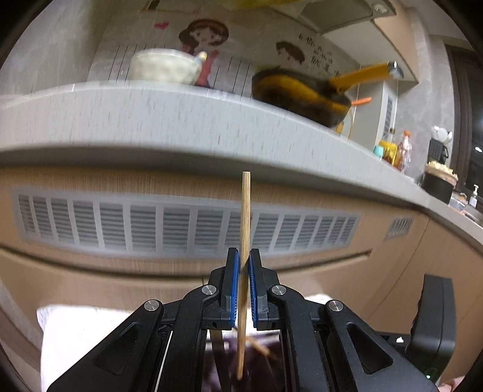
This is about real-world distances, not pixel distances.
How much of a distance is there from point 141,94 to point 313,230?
0.28 meters

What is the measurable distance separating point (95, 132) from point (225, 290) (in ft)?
0.51

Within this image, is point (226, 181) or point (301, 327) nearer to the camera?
point (301, 327)

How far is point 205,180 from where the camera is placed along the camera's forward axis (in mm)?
188

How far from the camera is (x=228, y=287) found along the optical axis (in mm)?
84

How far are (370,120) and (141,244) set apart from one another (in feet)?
3.77

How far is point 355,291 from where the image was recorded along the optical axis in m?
0.49

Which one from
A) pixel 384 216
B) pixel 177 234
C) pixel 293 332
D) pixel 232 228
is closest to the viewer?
pixel 293 332

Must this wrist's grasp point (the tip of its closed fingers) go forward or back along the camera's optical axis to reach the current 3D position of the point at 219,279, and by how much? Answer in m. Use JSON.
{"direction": "back", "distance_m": 0.037}

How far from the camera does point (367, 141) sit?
31.94 inches

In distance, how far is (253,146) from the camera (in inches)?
6.48

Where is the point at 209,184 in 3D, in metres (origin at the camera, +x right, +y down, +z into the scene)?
(-0.033, -0.020, 0.191)

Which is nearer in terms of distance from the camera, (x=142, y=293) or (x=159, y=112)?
(x=159, y=112)

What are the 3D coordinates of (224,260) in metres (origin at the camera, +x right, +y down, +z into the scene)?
(-0.023, 0.075, 0.237)

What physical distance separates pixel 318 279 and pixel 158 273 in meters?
0.31

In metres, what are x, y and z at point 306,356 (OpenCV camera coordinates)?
(0.021, 0.050, 0.043)

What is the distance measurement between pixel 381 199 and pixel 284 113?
1.059 ft

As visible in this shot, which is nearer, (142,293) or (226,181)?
(226,181)

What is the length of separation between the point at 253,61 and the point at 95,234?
0.81 metres

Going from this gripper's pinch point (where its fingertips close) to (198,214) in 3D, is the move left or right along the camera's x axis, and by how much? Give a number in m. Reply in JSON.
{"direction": "left", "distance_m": 0.047}

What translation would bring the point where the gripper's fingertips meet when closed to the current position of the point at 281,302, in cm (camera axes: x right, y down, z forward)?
(1.8, 0.9, -5.7)

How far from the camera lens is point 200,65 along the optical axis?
0.21 meters

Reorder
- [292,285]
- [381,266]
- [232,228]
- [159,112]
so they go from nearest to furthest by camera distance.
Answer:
[159,112]
[232,228]
[292,285]
[381,266]

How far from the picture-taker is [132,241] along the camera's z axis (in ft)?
0.60

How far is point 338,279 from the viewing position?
1.256 ft

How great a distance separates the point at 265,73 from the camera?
0.39 meters

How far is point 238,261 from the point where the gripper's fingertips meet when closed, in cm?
1.2
